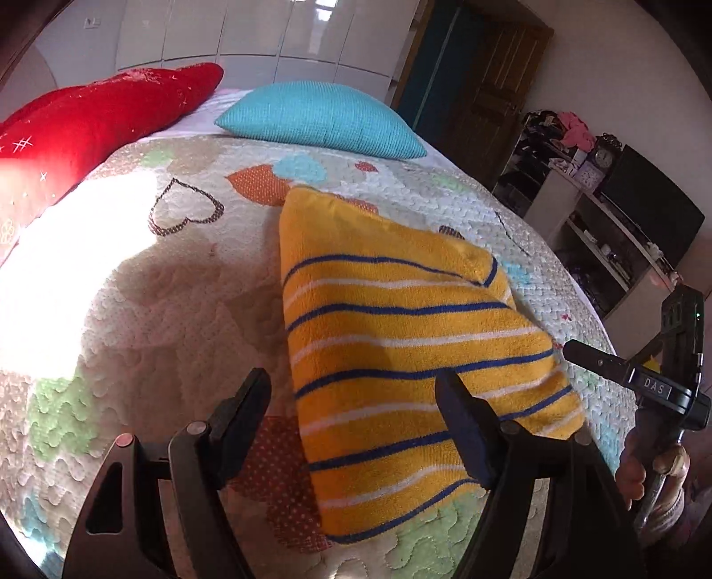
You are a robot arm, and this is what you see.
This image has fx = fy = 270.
[request] Report the depth value at the spot at (220,327). Measure in millimeters. Number only.
[reply] 193
[request] Report the depth value at the spot at (406,91). Measure in millimeters. Number only.
[reply] 2320
[request] Report the depth value at the spot at (494,156). Measure in millimeters. Number only.
[reply] 2090
[request] Report the depth value at the spot at (284,393). Measure in millimeters. Number only.
[reply] 173
[request] Report the depth value at the spot at (279,121). Measure in millimeters. Number only.
[reply] 415
[request] Report the depth value at the spot at (159,406). Measure in millimeters. Number only.
[reply] 138
[request] What's the camera's distance to the spot at (582,238) (millimeters)? Number only.
[reply] 1082
